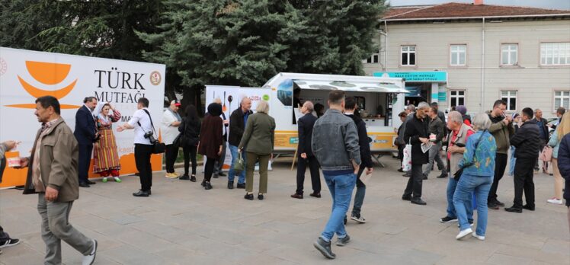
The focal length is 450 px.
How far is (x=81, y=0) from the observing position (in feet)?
67.0

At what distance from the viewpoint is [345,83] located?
12.8 metres

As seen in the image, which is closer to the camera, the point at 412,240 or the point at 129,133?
the point at 412,240

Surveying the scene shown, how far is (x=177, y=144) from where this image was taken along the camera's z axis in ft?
33.7

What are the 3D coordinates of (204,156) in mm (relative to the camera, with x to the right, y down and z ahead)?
(-1815, 542, 10047)

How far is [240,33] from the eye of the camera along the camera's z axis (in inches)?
705

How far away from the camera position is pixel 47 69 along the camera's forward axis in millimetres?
8680

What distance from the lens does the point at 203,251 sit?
5.08 m

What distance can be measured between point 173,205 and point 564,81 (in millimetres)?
29922

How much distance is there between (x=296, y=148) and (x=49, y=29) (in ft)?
44.4

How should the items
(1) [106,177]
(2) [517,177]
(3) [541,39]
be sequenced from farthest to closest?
1. (3) [541,39]
2. (1) [106,177]
3. (2) [517,177]

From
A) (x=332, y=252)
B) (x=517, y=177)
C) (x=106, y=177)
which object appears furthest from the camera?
(x=106, y=177)

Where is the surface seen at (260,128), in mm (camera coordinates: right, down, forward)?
(-424, -74, 7859)

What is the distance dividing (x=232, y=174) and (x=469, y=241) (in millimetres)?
4884

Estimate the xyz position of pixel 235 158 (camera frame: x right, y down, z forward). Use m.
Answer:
(-1.03, 0.54, 9.33)

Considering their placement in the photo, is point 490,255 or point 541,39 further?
point 541,39

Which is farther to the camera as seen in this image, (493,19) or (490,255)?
(493,19)

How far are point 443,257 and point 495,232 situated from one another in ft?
5.19

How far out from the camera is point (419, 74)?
98.6 feet

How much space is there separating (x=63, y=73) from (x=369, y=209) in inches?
257

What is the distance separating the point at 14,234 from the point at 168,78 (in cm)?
1591

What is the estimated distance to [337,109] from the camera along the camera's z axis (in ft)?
16.8

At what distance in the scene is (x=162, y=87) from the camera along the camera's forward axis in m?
10.7
